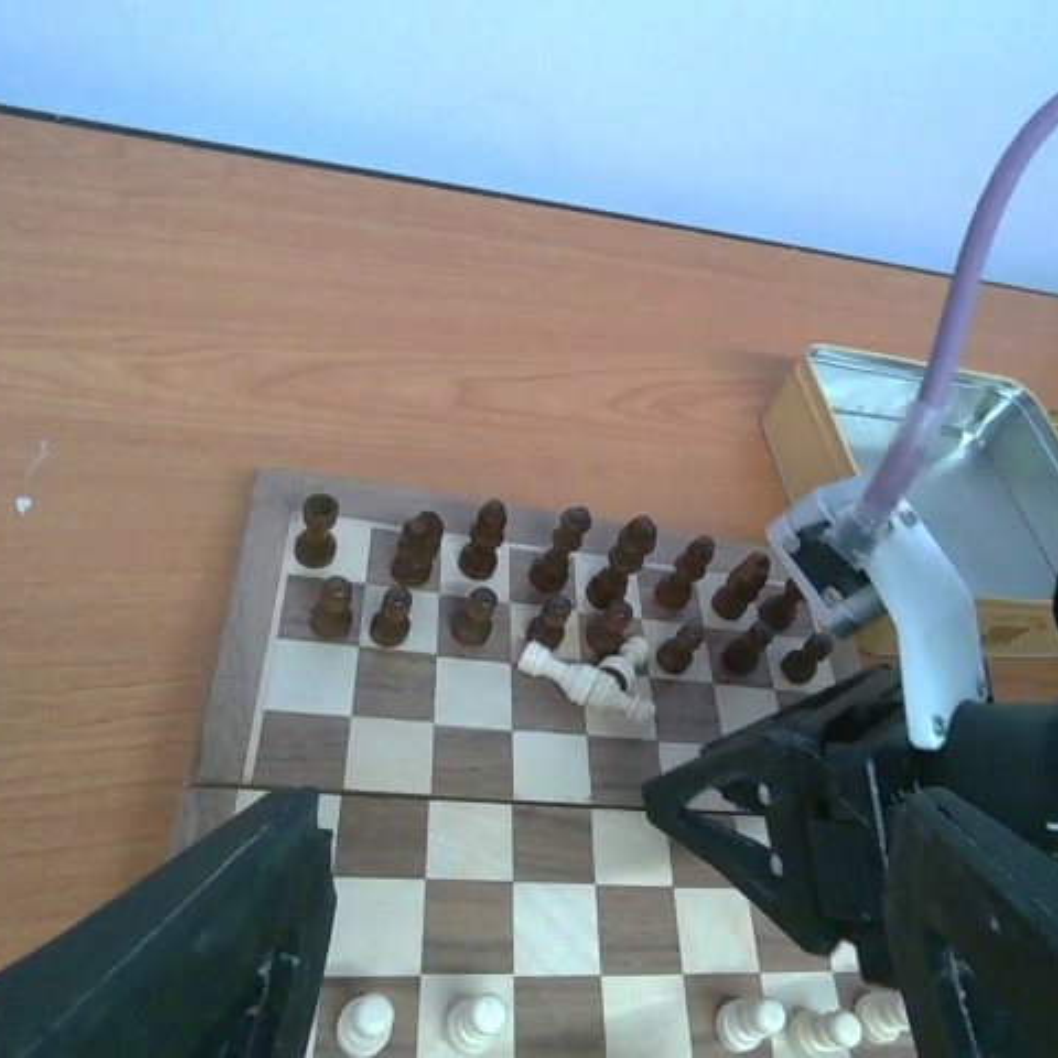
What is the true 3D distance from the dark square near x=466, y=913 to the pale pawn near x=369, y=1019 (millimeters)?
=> 46 mm
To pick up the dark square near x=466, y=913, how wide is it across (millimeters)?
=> 29 mm
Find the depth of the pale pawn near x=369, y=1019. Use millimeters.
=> 253 mm
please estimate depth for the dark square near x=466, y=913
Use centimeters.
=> 29.0 cm
